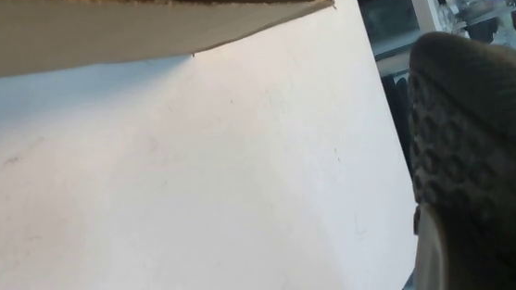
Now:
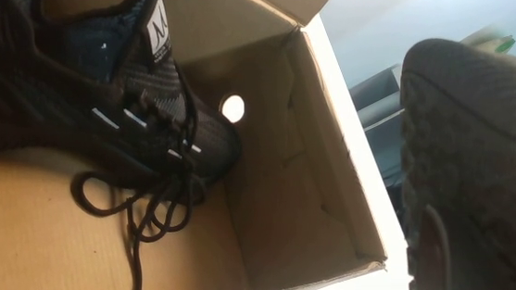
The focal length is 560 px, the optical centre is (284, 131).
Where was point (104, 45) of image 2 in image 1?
out of view
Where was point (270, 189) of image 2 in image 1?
out of view
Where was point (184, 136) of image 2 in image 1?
out of view
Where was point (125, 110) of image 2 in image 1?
out of view
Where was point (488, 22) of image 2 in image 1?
out of view
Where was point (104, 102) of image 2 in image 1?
out of view
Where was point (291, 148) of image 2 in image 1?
out of view
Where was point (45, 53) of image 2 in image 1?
out of view
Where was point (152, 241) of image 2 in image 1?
out of view
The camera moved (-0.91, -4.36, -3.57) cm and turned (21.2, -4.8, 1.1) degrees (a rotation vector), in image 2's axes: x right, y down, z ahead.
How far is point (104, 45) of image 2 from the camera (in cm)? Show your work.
Same point in image 1: out of view, so can't triangulate
Estimated depth: about 32.1 cm
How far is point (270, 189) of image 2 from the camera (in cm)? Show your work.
Same point in image 1: out of view, so can't triangulate
Estimated depth: about 46.9 cm
